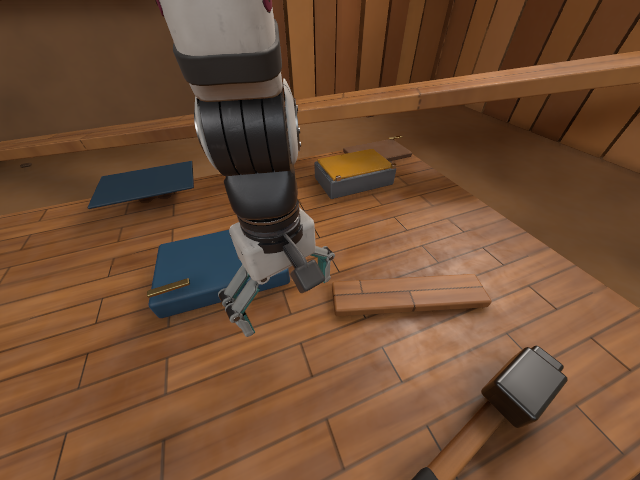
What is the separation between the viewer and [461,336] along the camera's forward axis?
45.5cm

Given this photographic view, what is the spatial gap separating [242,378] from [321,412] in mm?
135

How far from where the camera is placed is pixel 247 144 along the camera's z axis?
182 mm

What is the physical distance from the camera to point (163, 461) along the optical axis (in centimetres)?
33.9

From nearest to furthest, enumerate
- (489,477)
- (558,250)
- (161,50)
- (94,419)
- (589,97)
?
(489,477) → (94,419) → (558,250) → (589,97) → (161,50)

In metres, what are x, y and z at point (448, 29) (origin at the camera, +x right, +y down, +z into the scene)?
(0.840, -1.376, 1.668)

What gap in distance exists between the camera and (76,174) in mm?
1125

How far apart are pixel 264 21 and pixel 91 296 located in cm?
63.9

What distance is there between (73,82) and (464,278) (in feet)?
6.490

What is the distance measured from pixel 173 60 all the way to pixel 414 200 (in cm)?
154.1

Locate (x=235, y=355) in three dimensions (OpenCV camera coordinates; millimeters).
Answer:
(-145, 198, 438)

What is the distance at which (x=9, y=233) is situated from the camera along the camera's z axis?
678 millimetres

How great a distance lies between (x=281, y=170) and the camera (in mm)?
211

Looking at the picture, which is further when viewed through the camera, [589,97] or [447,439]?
[589,97]

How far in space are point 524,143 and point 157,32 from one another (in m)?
1.954

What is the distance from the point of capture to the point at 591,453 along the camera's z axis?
1.108ft

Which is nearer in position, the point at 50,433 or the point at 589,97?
the point at 50,433

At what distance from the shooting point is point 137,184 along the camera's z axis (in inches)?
28.22

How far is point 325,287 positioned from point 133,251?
0.479 metres

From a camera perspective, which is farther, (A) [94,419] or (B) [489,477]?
(A) [94,419]

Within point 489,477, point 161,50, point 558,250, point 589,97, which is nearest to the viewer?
point 489,477

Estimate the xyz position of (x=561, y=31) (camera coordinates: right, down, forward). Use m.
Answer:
(1.098, -0.948, 1.160)

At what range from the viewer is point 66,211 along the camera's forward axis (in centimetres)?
74.4
